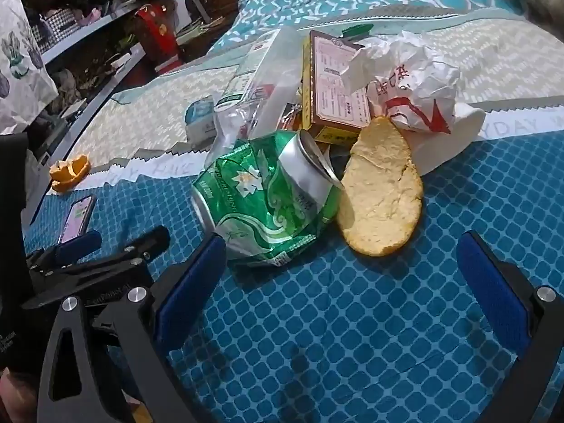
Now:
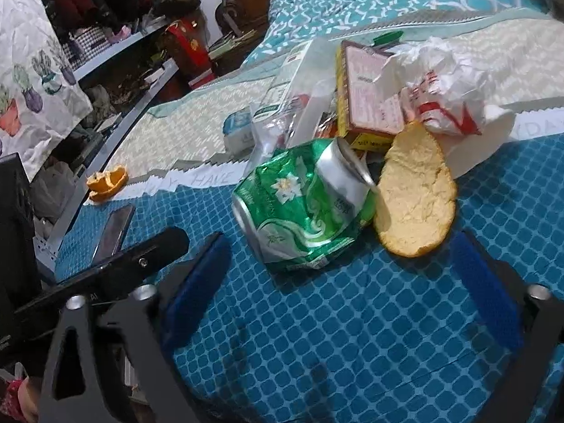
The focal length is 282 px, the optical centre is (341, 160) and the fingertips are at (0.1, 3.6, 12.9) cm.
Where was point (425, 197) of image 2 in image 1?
[390, 194]
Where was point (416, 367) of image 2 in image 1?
[383, 368]
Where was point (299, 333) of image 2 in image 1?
[262, 332]
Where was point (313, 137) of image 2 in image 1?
[276, 129]
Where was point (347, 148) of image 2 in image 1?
[310, 142]
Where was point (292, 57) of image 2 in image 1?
[258, 46]
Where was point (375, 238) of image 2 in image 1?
[338, 235]
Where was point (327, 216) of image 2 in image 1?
[288, 212]
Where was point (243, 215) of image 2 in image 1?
[202, 209]
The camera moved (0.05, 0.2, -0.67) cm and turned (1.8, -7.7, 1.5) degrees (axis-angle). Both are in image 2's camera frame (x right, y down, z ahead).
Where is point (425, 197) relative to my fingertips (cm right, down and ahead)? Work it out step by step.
In image 1: (390, 194)
Lens distortion: small
Without the rotation = (390, 194) rotated by (-1.8, 7.7, -1.5) degrees = (432, 202)
Disparity in x = 432 - 425 = 7 px, too small to triangulate
Depth ~ 20.0 cm
Right of the camera ~ 6.2 cm
Down from the camera ~ 2.8 cm
From the fingertips = (right, down, depth) - fingertips = (6.2, 2.8, 20.0) - (0.1, 3.6, 12.9) = (6.1, -0.8, 7.1) cm
Would the fingertips close on that exact spot? no
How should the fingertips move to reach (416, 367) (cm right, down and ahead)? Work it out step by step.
In image 1: (383, 368)
Lens distortion: too large to triangulate
Depth ~ 12.3 cm
Right of the camera ~ 4.3 cm
Down from the camera ~ 11.8 cm
From the fingertips = (right, down, depth) - fingertips = (4.3, 11.8, 12.3) - (0.1, 3.6, 12.9) = (4.2, 8.2, -0.6) cm
Would the fingertips close on that exact spot? no
